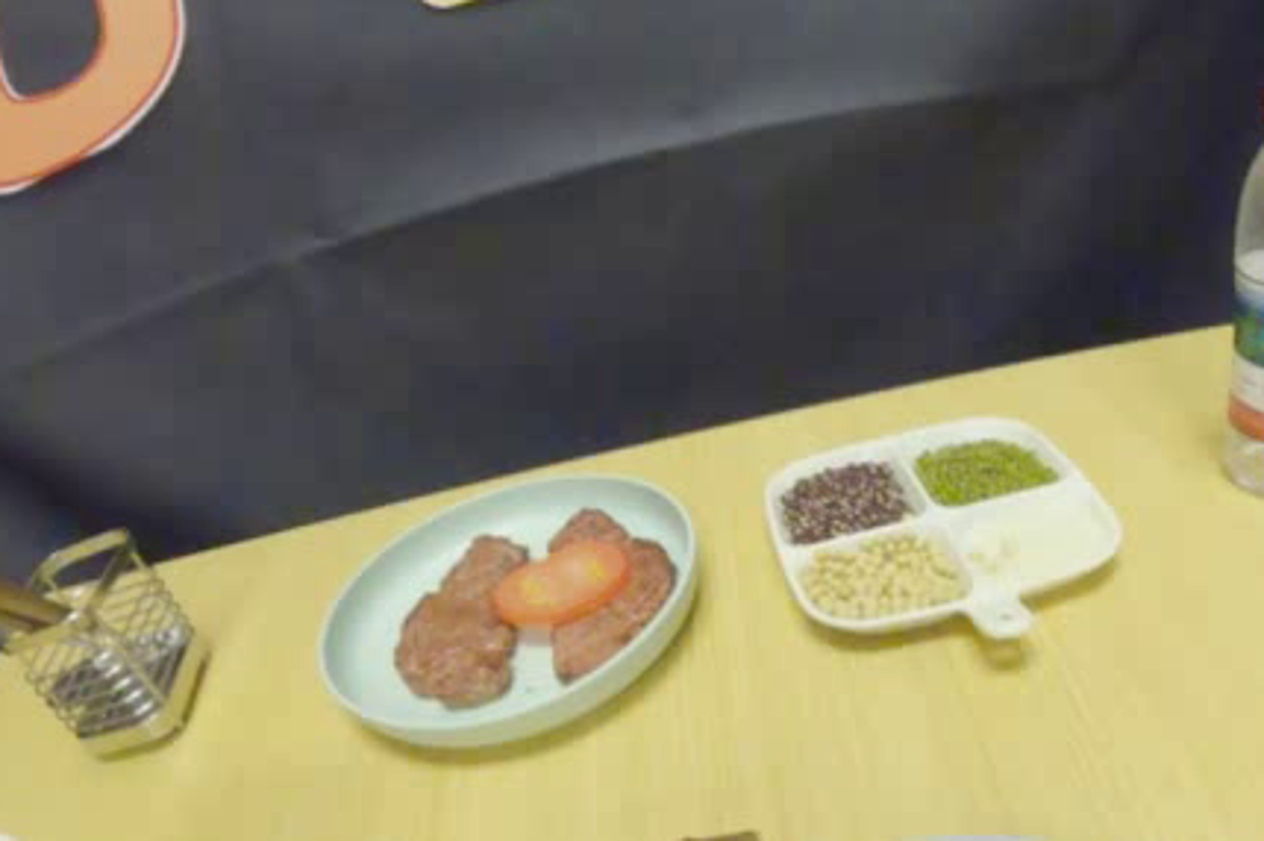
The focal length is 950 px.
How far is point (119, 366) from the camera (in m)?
0.62
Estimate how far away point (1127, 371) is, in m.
0.62
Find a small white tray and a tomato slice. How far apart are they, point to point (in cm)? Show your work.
Small white tray: pixel (1045, 533), depth: about 44.4 cm
Tomato slice: pixel (562, 583), depth: about 46.4 cm
Gap in the image plane: about 23.7 cm
Depth gap = 46.4 - 44.4 = 2.0 cm
Total distance = sqrt(gap in the image plane^2 + depth gap^2) = sqrt(23.7^2 + 2.0^2) = 23.8 cm
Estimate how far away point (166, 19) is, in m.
0.49
